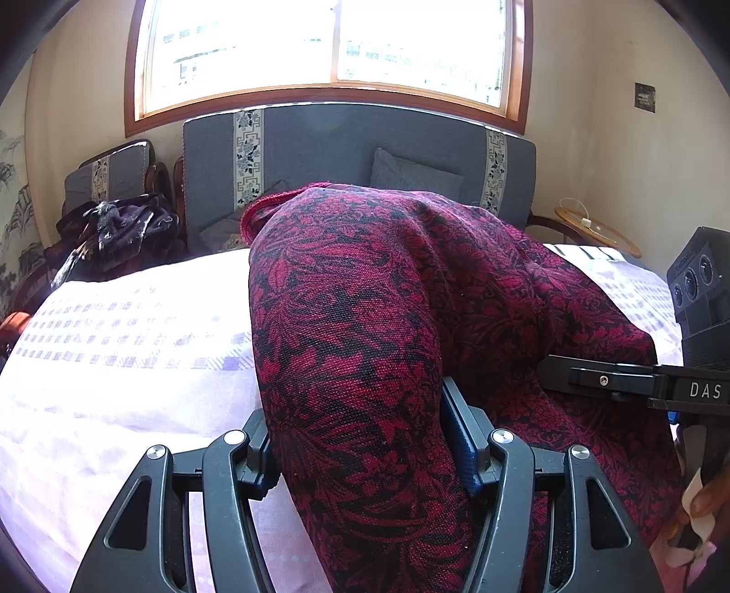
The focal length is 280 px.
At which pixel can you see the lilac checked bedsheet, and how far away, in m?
(128, 347), 0.176 m

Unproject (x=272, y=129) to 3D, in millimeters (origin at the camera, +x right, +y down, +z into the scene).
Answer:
(-343, -655, 834)

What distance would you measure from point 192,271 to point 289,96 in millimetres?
1033

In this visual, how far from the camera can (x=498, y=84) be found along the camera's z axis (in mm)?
1070

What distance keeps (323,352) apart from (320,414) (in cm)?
1.8

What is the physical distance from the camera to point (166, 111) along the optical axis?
0.748 m

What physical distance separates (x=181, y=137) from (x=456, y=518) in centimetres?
136.1

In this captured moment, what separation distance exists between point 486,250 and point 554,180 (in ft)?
5.632

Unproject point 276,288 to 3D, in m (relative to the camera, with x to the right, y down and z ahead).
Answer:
(-0.030, -0.007, 0.091)

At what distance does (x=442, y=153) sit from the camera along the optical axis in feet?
3.215

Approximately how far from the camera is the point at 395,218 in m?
0.110

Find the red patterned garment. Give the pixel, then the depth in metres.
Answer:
[365,347], 0.081 metres

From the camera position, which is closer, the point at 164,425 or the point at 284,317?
the point at 284,317

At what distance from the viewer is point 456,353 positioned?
4.80 inches

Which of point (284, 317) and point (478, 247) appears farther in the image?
point (478, 247)

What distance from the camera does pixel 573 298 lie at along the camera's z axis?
0.138m

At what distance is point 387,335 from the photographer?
84 mm

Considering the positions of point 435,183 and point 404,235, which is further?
point 435,183

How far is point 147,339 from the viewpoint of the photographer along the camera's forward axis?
18.7cm
